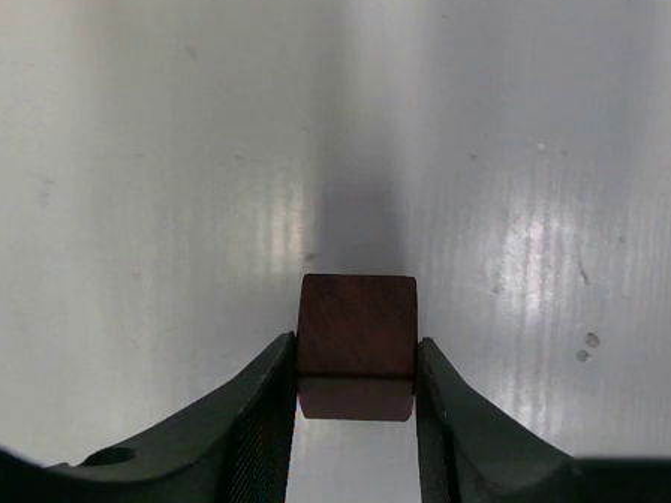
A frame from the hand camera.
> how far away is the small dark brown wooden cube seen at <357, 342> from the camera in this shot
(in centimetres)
about 14.4 cm
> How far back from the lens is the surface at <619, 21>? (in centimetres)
about 15.0 cm
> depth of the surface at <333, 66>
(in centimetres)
about 16.0 cm
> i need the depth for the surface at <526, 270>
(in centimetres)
about 16.2 cm
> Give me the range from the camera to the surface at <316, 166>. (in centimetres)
about 16.4 cm
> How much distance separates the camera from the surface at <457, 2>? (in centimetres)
about 15.4 cm
